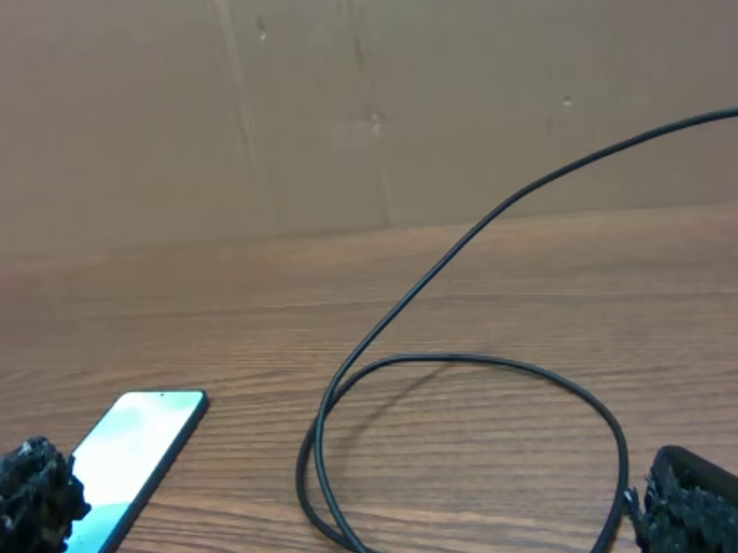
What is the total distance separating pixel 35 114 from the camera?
70.4 centimetres

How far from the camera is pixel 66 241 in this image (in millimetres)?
783

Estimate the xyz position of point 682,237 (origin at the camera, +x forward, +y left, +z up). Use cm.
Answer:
(51.4, -27.5, 3.4)

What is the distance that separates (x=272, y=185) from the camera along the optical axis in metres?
0.669

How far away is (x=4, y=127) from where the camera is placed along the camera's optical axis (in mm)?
724

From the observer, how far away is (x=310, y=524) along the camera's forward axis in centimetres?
31.7

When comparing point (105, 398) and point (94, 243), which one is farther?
point (94, 243)

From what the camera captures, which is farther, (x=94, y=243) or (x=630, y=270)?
(x=94, y=243)

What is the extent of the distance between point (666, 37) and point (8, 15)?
0.694m

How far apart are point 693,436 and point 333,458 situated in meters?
0.203

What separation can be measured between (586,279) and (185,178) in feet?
1.526

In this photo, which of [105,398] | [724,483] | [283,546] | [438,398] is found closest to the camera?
[724,483]

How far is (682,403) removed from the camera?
343 millimetres

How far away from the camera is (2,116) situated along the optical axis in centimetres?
71.8

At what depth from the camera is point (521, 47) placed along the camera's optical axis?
541 millimetres

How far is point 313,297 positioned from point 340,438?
0.193 meters

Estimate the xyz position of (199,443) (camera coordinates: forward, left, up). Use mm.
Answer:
(391, 112, -111)

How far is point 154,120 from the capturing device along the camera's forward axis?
2.192 feet

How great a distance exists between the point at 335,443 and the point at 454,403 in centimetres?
8.0

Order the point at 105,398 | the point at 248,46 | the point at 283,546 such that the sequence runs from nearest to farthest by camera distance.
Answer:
1. the point at 283,546
2. the point at 105,398
3. the point at 248,46

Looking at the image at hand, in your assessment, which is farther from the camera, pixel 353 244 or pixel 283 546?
pixel 353 244

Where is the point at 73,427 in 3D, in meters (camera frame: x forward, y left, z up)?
(0.434, 0.219, -0.112)

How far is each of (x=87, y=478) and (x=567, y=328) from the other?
0.339 meters
